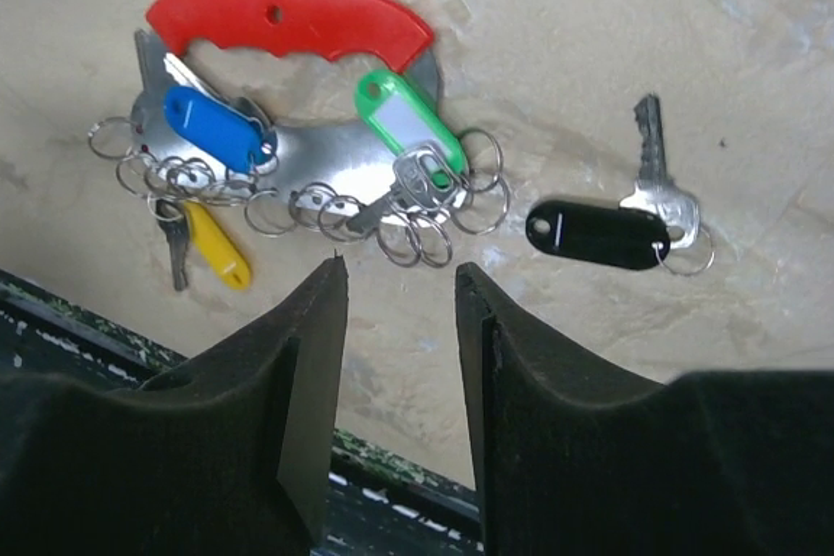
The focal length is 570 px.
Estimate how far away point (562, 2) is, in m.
0.177
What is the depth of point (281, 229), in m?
0.250
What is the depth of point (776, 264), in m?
0.184
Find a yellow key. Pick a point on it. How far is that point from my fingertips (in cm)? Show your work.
Where the fingertips would meet: at (403, 276), depth ≈ 15.0 cm
Yellow key: at (226, 259), depth ≈ 26.0 cm
Ahead = object depth − fingertip depth = 26.0 − 15.0 = 11.0 cm
Right of the fingertips ≈ -8.2 cm
Down from the fingertips ≈ 0.4 cm
Total distance = √(ahead² + right² + down²) = √(11.0² + (-8.2)² + 0.4²) = 13.7 cm
